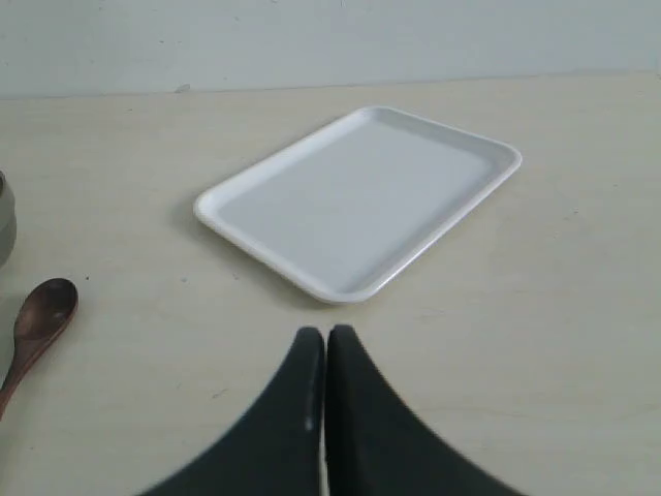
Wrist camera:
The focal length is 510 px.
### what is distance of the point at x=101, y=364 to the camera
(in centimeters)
Approximately 32.5cm.

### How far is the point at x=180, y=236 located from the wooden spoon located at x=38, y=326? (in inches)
Approximately 4.8in.

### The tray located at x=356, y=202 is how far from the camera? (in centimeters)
Approximately 44.1cm.

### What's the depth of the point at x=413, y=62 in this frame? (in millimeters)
Approximately 621mm.

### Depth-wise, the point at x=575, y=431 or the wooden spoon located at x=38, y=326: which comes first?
The point at x=575, y=431.

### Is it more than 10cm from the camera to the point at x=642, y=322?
Yes.

